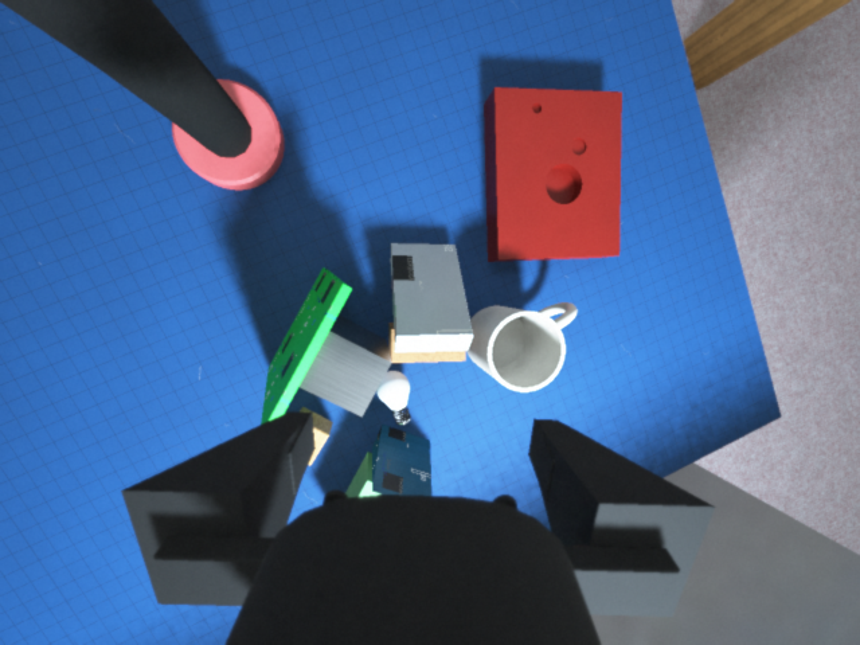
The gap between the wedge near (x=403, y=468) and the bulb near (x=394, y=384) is 1.5 centimetres.
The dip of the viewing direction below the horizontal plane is 79 degrees.
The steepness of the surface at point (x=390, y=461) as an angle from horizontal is 71 degrees.
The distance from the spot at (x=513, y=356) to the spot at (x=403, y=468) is 16.4 centimetres.
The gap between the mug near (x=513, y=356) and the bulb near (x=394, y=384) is 7.0 centimetres.
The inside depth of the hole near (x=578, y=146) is 0.3 centimetres.
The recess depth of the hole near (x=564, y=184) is 1.4 centimetres.
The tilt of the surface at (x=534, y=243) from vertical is 90 degrees.
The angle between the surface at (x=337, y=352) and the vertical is 90 degrees.
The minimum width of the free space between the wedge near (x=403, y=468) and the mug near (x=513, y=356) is 9.8 centimetres.
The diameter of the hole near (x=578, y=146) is 1.6 centimetres.
